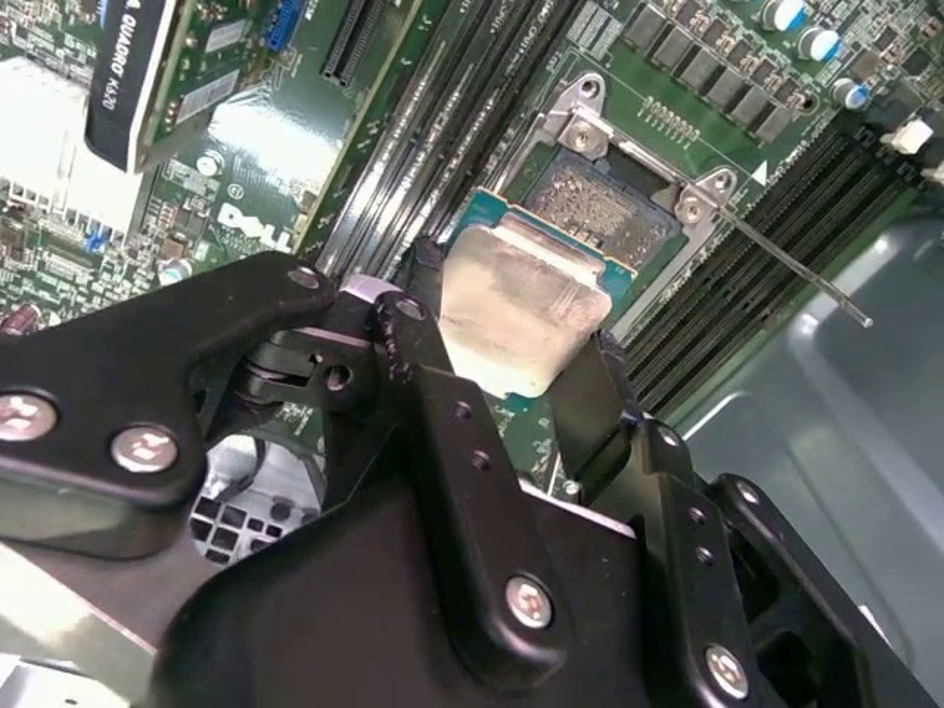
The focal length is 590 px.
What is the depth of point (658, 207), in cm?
19.6
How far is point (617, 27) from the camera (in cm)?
16.8
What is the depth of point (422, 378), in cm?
9.0
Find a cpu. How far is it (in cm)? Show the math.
Location: (524, 294)
Edges: (443, 265), (583, 344)
Span in pixels = sqrt((583 - 443)**2 + (344 - 265)**2) = 161 px
True span ~ 4.1 cm
Depth = focal length * true span / span in pixels = 590 * 4.1 / 161 = 15.0 cm
